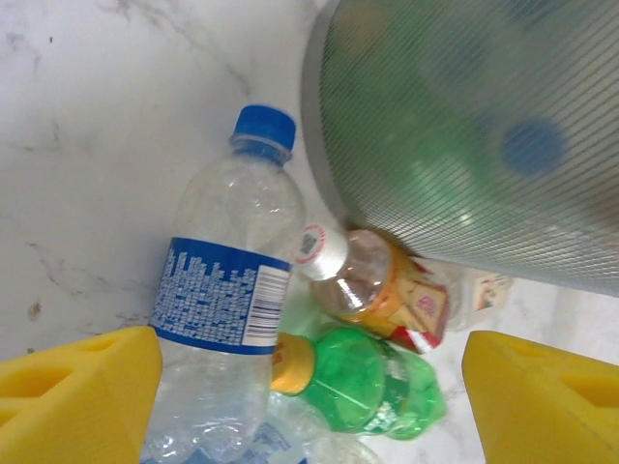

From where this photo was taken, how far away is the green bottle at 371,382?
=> 8.5in
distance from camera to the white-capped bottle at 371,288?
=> 8.6in
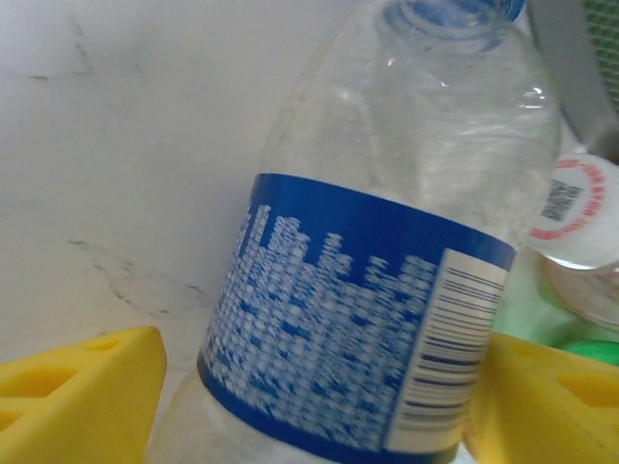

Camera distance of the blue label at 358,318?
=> 2.4in
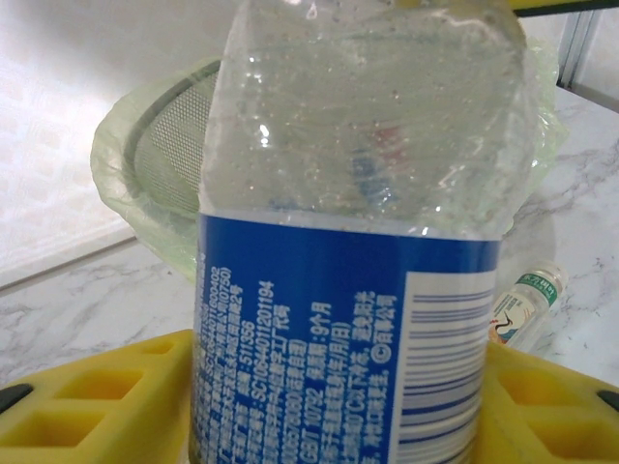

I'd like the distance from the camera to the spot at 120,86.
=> 19.5in
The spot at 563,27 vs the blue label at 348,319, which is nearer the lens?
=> The blue label at 348,319
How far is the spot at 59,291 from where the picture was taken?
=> 22.7in
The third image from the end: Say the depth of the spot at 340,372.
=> 8.3in
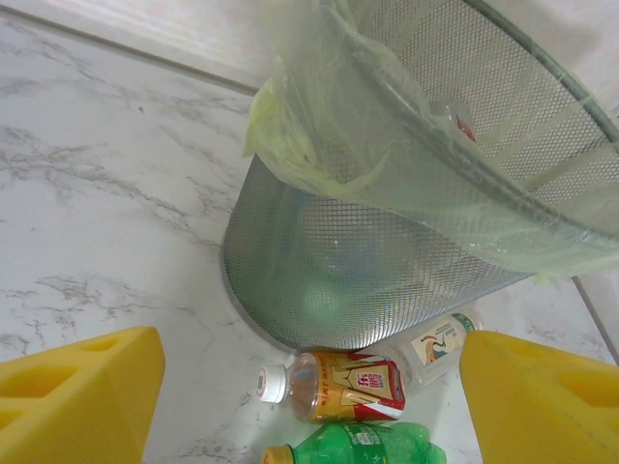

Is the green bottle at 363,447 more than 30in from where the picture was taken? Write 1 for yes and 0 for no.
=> 0
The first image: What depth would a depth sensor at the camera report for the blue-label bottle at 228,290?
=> 5.9in
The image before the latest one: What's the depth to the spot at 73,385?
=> 2.6in
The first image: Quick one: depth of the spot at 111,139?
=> 6.6in
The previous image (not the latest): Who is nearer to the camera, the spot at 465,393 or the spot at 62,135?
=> The spot at 465,393
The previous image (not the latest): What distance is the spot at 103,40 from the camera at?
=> 18.0in
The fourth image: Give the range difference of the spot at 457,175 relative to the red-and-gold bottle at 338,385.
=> -6.5in
